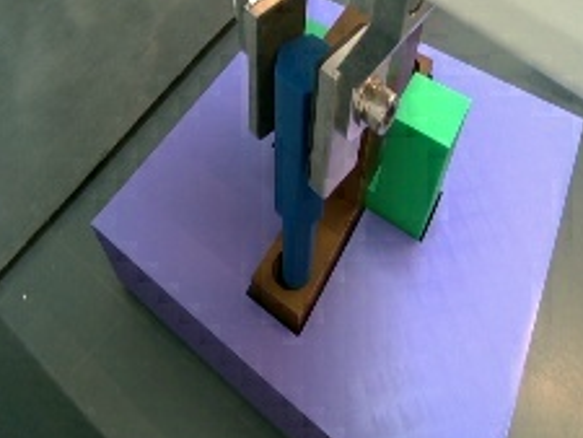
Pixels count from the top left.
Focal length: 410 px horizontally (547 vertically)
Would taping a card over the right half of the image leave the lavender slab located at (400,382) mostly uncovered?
No

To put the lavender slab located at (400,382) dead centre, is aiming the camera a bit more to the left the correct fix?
No

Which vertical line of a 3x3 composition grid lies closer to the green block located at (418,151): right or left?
Right

